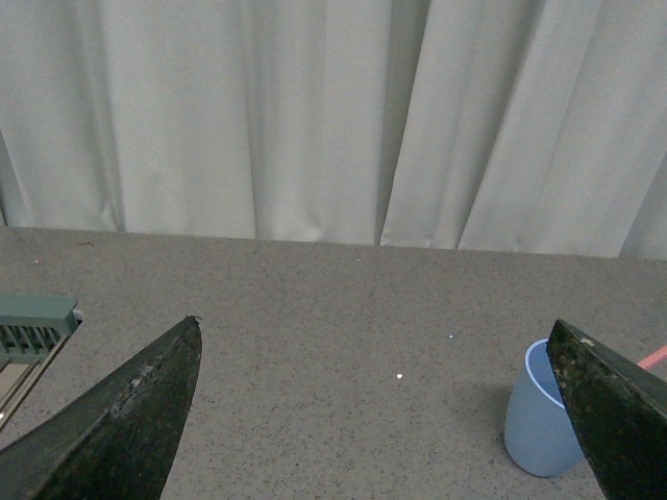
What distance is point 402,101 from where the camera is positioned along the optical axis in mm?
563

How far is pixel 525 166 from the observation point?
0.58 meters

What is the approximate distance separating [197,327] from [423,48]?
0.51m

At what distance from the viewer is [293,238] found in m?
0.67

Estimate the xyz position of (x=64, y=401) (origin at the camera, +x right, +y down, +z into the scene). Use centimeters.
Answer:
(-25.9, 14.0, 39.6)

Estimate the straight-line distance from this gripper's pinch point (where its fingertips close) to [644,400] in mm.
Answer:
54

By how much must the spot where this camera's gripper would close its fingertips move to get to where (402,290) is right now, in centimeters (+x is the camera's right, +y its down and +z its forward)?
(8.5, 2.8, 47.1)

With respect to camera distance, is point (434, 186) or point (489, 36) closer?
point (489, 36)

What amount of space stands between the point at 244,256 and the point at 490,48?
0.43 meters

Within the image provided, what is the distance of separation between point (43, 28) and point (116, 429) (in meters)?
0.63

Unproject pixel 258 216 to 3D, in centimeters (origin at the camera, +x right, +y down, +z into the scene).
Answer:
(-11.6, -6.3, 65.1)

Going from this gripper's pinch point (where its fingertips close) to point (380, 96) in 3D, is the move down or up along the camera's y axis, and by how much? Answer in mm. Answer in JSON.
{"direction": "up", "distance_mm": 228}

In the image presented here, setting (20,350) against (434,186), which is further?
(434,186)

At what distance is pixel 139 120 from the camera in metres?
0.56

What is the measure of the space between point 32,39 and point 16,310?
33.7cm

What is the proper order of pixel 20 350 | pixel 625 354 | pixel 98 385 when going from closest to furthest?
1. pixel 98 385
2. pixel 20 350
3. pixel 625 354

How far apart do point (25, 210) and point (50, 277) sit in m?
0.17

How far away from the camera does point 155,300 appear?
0.53 m

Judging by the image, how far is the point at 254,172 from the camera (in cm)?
61.3

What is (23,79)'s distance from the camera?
21.14 inches

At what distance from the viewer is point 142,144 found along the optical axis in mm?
581

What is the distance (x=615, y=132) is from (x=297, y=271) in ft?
1.58

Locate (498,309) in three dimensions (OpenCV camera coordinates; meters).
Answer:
(0.220, 0.071, 0.551)

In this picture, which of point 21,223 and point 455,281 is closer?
point 455,281

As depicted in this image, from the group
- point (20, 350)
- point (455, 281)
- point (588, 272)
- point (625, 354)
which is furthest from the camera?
point (588, 272)

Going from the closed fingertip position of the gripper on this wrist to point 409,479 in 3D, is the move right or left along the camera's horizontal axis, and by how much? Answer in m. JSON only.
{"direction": "right", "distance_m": 0.054}

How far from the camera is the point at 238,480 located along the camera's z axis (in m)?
0.34
